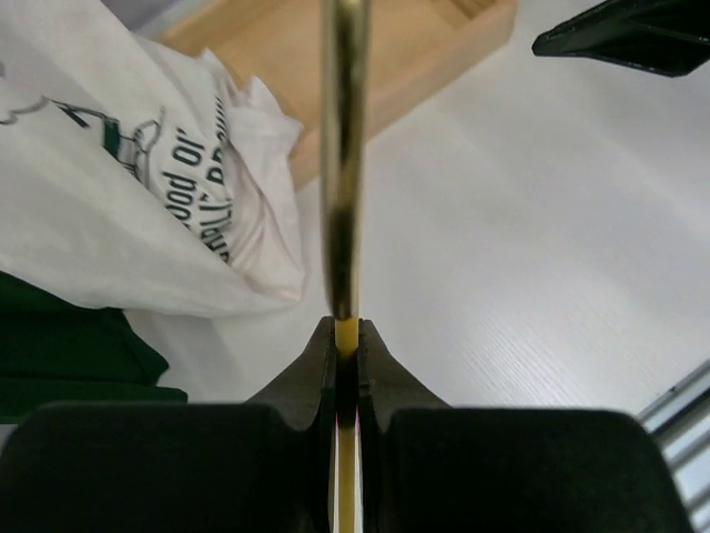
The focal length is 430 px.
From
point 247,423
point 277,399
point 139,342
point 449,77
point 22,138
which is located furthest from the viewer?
point 449,77

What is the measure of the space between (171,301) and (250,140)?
0.537ft

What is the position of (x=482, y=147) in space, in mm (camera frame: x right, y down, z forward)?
(132, -130, 453)

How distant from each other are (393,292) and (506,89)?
254 millimetres

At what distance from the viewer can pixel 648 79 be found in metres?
0.44

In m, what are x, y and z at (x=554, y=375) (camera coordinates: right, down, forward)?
(0.179, 0.096, 0.391)

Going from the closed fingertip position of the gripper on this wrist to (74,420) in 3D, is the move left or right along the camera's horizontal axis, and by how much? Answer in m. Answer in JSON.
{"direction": "left", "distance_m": 0.020}

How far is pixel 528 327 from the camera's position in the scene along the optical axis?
0.40 m

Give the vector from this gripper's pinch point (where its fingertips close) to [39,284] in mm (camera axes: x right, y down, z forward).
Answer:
(-182, -11, 99)

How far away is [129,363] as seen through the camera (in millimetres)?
319

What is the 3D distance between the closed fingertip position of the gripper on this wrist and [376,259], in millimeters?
295

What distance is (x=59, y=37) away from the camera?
0.35m

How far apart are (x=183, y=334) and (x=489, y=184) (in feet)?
1.16

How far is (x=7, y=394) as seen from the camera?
226mm

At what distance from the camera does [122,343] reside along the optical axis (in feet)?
1.05

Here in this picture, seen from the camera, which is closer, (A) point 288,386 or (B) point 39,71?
(A) point 288,386

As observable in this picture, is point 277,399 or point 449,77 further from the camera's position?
point 449,77

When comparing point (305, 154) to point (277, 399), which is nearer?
point (277, 399)

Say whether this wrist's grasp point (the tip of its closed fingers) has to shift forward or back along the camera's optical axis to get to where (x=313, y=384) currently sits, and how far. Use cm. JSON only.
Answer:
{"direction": "back", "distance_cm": 6.3}

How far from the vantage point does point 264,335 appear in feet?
1.44

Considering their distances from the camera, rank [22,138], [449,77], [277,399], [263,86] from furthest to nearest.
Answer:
1. [449,77]
2. [263,86]
3. [22,138]
4. [277,399]

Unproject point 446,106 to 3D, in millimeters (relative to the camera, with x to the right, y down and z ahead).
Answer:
(98, -180, 471)

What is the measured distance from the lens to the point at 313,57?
1.658 ft

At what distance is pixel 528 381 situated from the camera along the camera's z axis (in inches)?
15.47

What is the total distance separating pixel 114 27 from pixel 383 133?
266mm

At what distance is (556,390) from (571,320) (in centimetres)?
6.6

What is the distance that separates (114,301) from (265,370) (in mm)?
175
